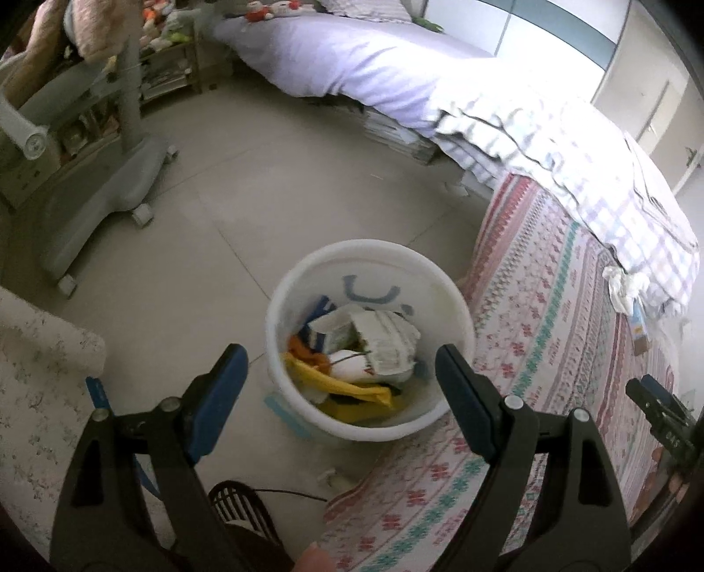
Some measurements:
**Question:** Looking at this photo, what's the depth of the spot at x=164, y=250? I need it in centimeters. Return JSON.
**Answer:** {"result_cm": 56.7}

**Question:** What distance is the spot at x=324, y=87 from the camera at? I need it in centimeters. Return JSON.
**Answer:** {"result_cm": 68.3}

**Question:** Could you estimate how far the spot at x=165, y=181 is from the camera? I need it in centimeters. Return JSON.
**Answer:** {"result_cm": 68.2}

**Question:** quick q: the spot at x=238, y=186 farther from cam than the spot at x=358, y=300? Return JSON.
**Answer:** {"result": true}

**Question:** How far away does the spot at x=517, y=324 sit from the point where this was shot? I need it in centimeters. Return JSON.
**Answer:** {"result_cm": 23.3}

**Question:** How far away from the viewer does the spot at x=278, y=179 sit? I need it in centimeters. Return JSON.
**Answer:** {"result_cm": 72.6}

